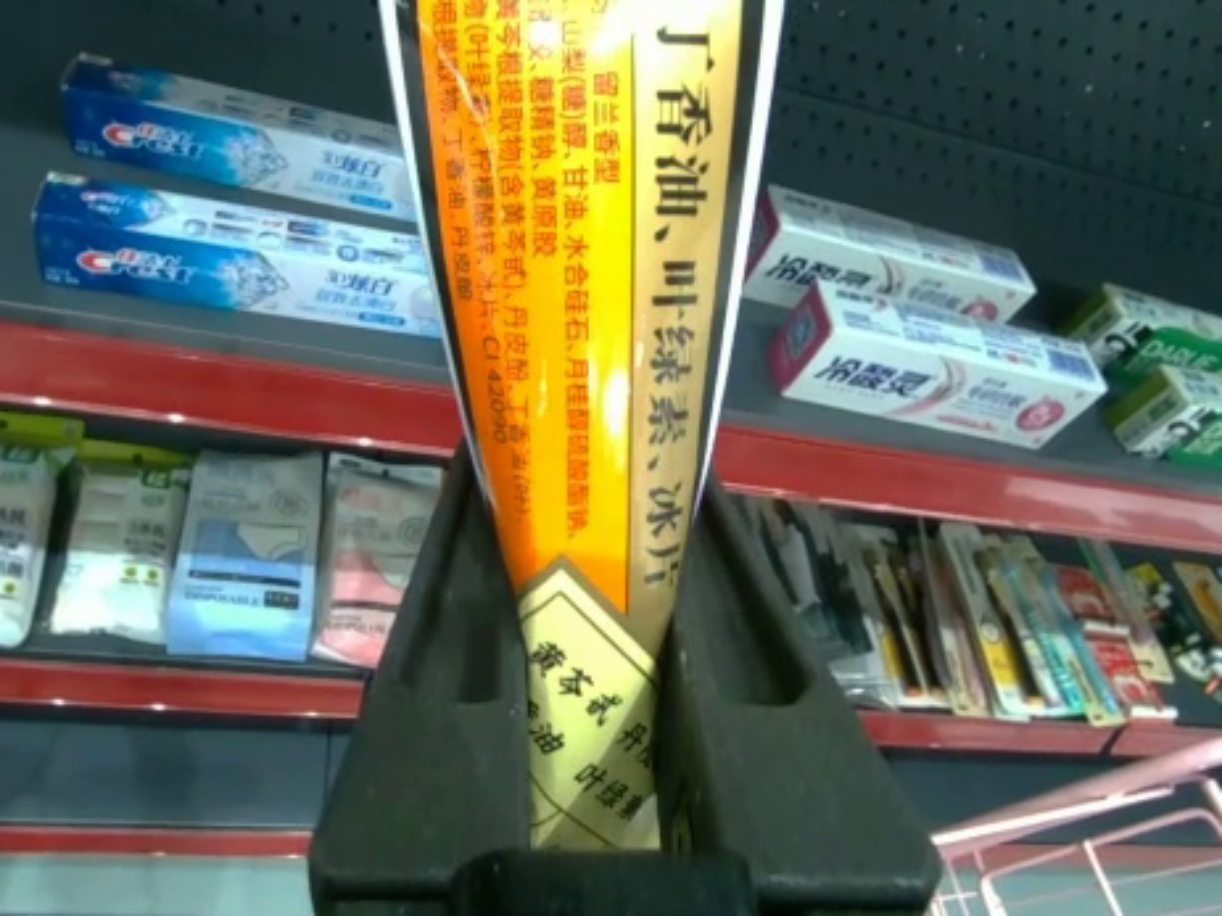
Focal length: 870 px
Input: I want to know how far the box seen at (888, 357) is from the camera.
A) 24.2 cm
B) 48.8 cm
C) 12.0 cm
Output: B
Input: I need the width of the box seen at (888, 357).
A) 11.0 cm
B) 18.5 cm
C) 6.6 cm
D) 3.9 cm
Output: C
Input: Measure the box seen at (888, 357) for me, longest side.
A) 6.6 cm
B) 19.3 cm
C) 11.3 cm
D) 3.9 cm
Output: B
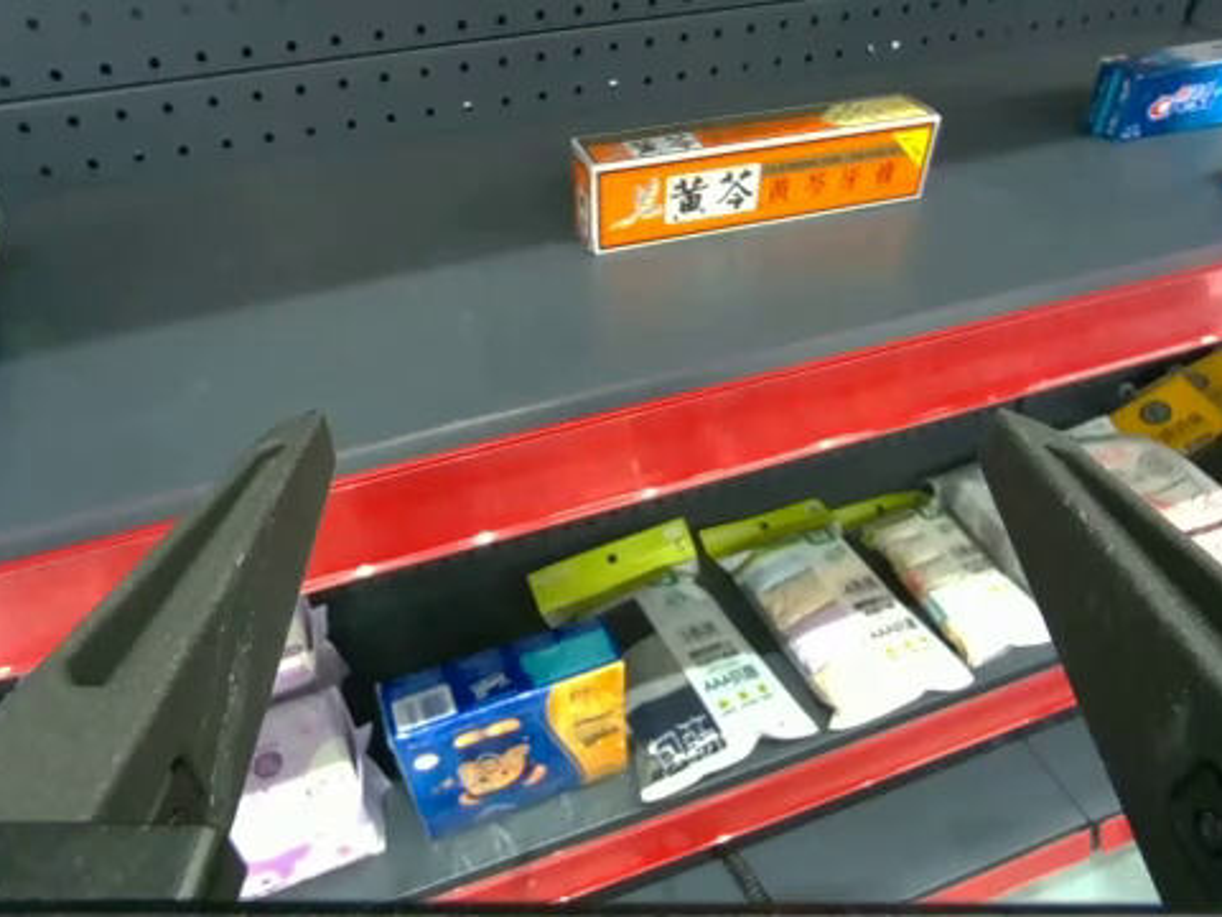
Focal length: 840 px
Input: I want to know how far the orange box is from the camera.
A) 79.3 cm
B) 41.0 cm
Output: B
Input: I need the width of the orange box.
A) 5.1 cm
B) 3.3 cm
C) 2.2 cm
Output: A
